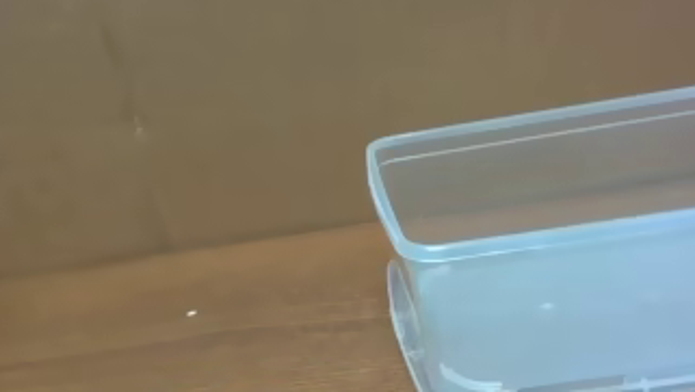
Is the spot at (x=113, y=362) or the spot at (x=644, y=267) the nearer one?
spot at (x=644, y=267)

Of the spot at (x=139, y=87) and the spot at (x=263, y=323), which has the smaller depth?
spot at (x=263, y=323)

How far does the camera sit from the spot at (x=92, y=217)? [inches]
24.0

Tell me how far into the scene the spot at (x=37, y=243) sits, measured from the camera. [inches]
24.3

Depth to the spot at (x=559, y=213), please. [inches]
20.3

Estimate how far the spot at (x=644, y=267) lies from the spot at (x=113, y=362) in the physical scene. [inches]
13.2

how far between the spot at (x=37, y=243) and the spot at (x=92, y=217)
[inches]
2.3

